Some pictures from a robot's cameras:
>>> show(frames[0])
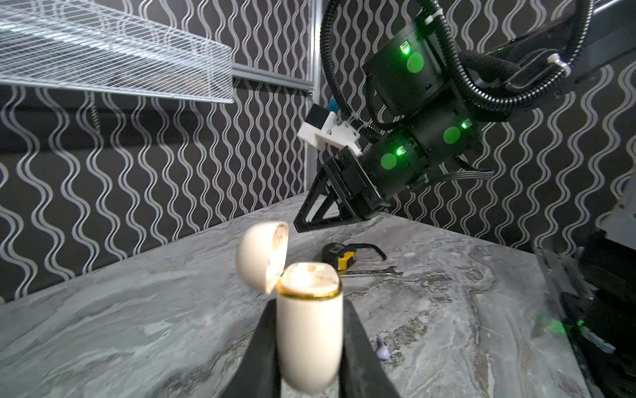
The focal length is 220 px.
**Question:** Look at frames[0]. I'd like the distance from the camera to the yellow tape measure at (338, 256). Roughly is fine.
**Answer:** 45 centimeters.

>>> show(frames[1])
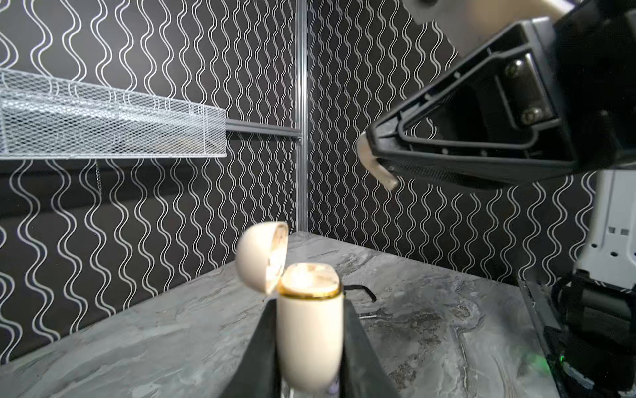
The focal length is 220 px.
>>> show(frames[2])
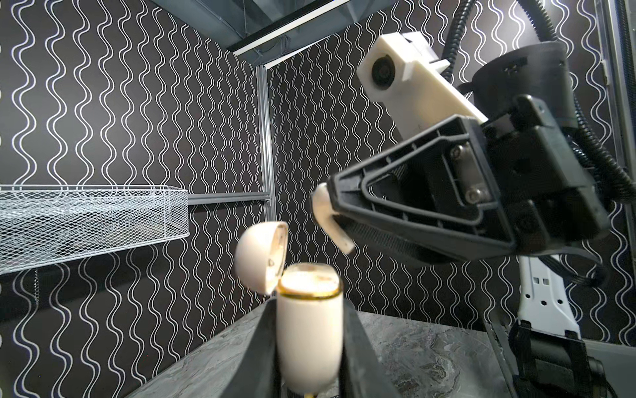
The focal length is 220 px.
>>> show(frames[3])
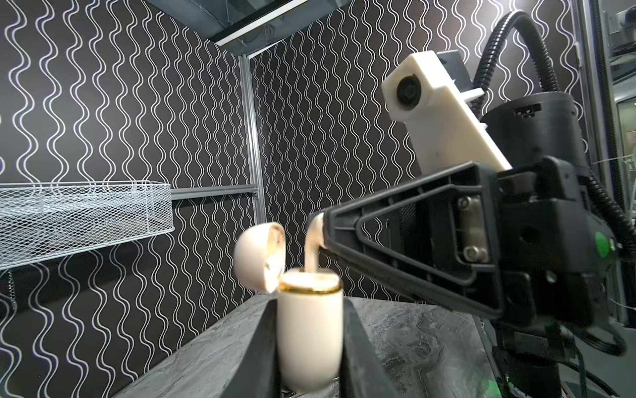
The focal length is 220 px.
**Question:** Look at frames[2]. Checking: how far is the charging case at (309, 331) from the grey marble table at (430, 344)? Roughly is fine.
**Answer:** The distance is about 67 centimeters.

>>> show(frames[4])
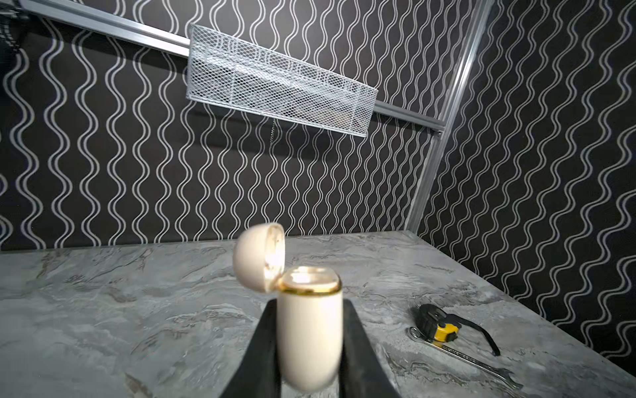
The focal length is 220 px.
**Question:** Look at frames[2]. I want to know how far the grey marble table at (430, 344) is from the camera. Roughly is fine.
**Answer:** Roughly 56 centimeters.

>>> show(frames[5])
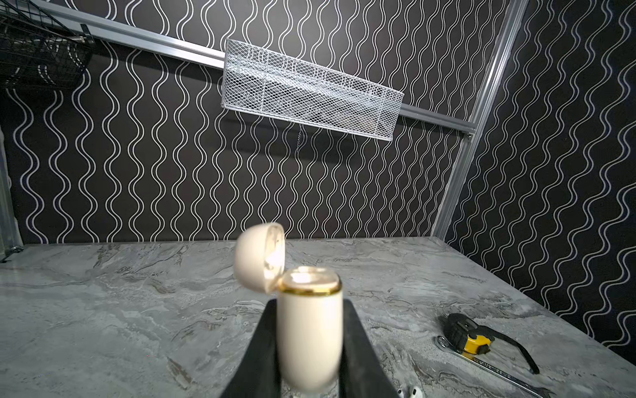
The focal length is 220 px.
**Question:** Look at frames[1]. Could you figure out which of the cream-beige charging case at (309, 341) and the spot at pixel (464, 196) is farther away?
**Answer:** The spot at pixel (464, 196) lies farther out.

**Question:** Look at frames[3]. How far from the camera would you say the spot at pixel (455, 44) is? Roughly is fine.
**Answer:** 62 centimeters.

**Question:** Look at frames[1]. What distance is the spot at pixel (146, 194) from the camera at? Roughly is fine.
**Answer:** Estimated at 53 centimeters.

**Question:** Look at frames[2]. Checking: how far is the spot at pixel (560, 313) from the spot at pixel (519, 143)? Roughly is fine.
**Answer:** 39 centimeters or so.

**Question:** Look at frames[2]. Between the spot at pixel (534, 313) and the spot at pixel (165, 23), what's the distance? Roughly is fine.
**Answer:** That's roughly 107 centimeters.

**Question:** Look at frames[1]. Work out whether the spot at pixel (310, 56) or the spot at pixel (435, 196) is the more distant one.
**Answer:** The spot at pixel (310, 56) is deeper.

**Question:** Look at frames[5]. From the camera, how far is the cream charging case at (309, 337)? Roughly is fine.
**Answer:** About 6 centimeters.

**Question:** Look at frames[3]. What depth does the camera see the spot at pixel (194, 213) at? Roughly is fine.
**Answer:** 73 centimeters from the camera.

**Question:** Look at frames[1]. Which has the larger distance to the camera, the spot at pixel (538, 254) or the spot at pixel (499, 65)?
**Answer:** Looks like the spot at pixel (538, 254).

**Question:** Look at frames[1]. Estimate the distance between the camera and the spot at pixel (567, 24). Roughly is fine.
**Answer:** 9 centimeters, roughly.

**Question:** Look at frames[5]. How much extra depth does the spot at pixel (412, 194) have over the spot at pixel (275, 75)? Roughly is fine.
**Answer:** About 41 centimeters further away.

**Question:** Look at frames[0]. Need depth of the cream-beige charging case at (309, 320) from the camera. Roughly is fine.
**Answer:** Estimated at 6 centimeters.

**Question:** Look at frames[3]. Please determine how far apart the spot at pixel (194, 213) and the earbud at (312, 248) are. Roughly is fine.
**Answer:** About 74 centimeters, straight-line.

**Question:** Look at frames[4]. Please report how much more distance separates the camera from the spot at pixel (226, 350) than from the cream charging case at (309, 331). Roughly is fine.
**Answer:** 25 centimeters farther.

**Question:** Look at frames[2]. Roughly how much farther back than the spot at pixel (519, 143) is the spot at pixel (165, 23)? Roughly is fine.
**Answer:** 58 centimeters more distance.

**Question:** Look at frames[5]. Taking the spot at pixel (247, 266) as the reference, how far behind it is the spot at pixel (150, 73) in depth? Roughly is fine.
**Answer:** by 38 centimeters

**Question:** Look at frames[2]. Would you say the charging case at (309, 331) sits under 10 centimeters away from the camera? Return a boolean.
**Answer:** True

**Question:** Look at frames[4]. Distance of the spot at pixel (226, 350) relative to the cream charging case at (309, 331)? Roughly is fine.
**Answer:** ~33 centimeters

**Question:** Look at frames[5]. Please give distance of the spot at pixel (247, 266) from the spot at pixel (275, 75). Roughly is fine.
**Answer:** Best guess: 40 centimeters.

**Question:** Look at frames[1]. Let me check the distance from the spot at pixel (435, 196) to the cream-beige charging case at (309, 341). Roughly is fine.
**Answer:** Approximately 73 centimeters.

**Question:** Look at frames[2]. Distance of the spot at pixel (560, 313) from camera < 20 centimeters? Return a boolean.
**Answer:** False

